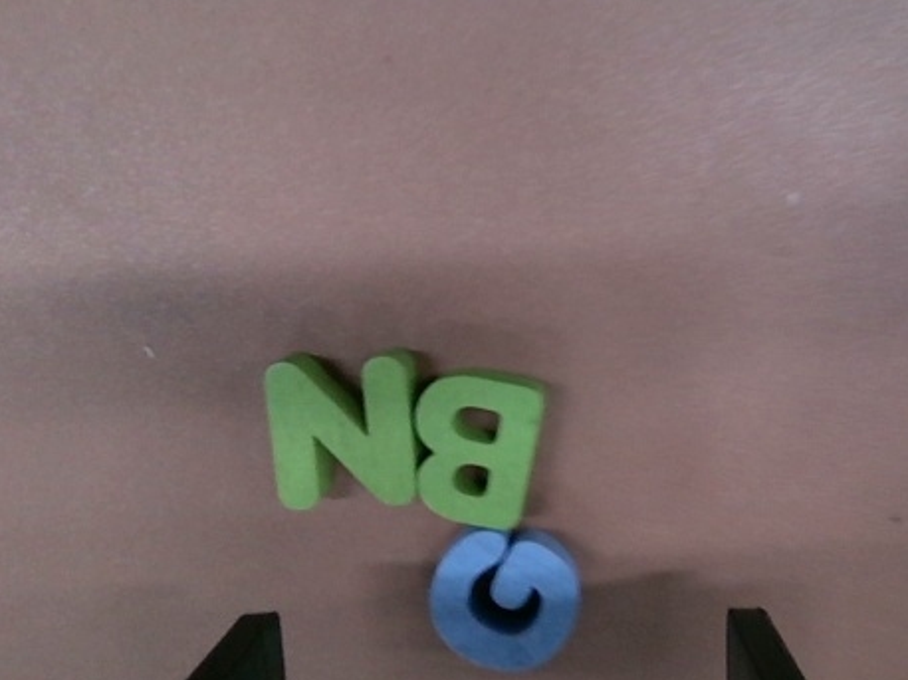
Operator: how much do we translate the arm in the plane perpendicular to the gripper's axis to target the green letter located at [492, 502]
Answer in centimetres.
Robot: 0.2 left; 2.8 up
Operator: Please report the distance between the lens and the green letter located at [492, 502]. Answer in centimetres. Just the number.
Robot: 15.8
